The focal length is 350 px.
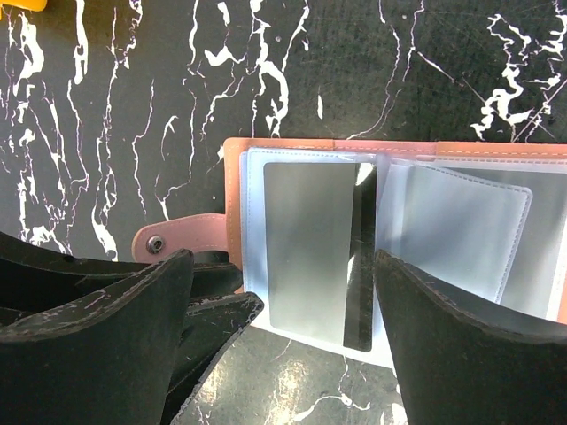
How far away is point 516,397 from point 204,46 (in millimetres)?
187

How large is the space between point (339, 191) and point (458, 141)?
0.166 ft

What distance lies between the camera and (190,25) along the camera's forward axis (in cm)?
17.9

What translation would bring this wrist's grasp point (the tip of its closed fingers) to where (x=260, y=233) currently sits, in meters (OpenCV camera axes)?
(-0.012, -0.011, 0.024)

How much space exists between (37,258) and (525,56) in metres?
0.206

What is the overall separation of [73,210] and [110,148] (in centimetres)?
6.7

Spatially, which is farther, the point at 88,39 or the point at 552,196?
the point at 88,39

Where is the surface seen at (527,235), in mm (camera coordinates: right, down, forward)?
(89, 7, 126)

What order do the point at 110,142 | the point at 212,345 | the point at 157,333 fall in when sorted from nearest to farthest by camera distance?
the point at 157,333 → the point at 212,345 → the point at 110,142

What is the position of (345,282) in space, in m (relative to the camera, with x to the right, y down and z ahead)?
(0.027, 0.030, 0.158)

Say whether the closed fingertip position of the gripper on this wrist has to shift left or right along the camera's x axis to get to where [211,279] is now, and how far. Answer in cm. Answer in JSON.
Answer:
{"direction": "left", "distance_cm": 3.8}

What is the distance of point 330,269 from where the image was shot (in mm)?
159

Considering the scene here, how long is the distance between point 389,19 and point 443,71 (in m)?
0.030

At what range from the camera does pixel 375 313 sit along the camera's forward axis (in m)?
0.156

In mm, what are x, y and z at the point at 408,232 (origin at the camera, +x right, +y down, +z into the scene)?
(50, 7, 142)

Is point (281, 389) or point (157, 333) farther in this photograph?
point (281, 389)

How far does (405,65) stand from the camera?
0.455 ft

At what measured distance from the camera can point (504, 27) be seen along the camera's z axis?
4.81 inches

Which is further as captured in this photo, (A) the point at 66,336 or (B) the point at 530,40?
(B) the point at 530,40

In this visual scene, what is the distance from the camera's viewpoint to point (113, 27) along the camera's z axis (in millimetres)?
203

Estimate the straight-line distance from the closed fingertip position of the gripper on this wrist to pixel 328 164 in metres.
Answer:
0.046

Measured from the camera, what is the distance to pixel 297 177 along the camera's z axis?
0.158 meters

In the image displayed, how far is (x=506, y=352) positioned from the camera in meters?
0.060

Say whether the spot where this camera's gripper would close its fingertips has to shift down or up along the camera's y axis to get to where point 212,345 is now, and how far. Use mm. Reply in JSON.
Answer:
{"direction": "down", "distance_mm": 40}

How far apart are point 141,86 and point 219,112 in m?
0.058

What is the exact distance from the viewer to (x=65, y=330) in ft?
0.233

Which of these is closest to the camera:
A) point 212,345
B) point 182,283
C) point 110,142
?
point 182,283
